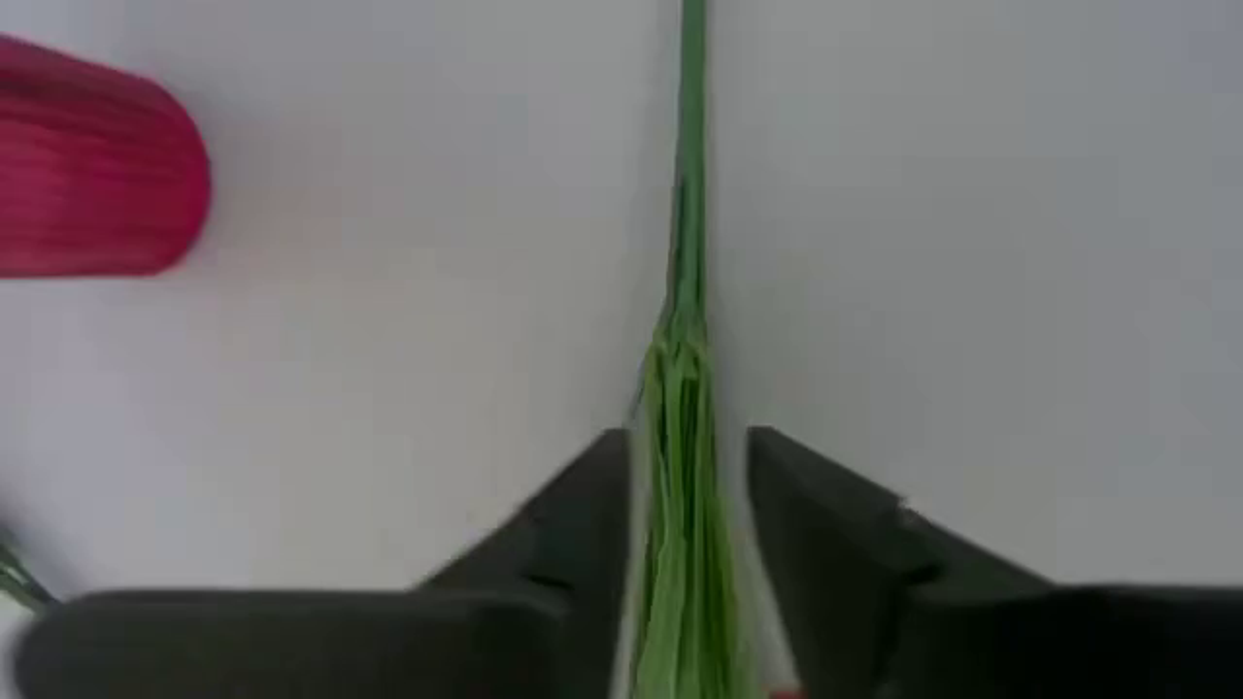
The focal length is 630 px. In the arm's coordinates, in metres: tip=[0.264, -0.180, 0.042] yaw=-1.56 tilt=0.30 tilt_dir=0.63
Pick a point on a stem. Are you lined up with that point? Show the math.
Stem: at (678, 457)
Spot straight below the gripper: (702, 415)
Error right in the image ≈ -0.005 m
Error up in the image ≈ -0.010 m
Image right, in the arm's axes = (cos(yaw), sin(yaw)) = (cos(-1.56), sin(-1.56)) = (0.011, -1.000)
Image up, in the arm's axes = (-sin(yaw), cos(yaw)) = (1.000, 0.011)
Move = error right × image right + error up × image up = -0.005 × (0.011, -1.000) + (-0.010) × (1.000, 0.011) = (-0.010, 0.005) m
New position = tip + move = (0.264, -0.180) + (-0.010, 0.005) = (0.254, -0.175) m
Length of the move = √((-0.010)² + 0.005²) = 0.011 m
Lined up (within 0.02 m)? 0.011 < 0.02, so yes
